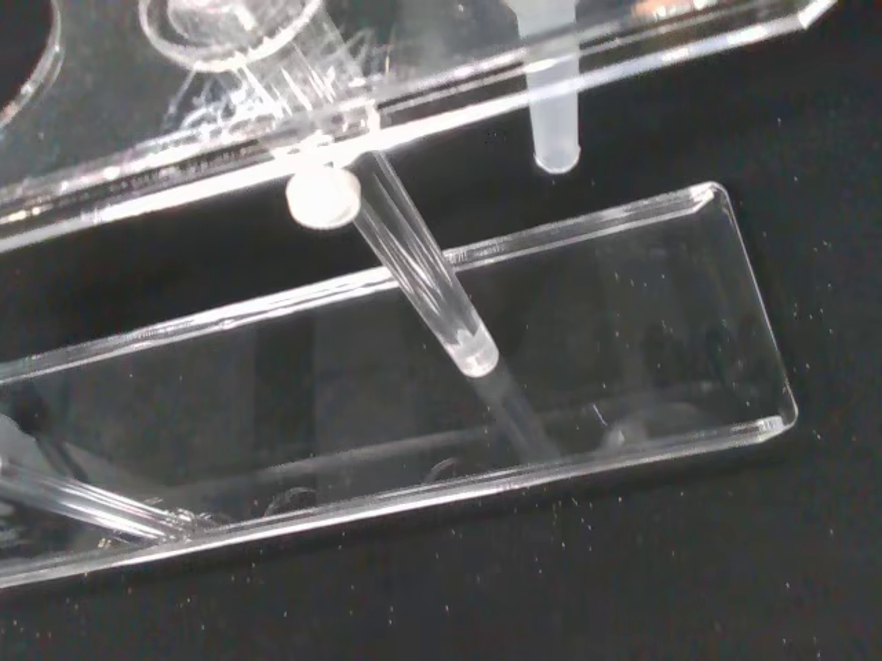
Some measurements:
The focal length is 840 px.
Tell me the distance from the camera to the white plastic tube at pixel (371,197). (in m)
0.202 m
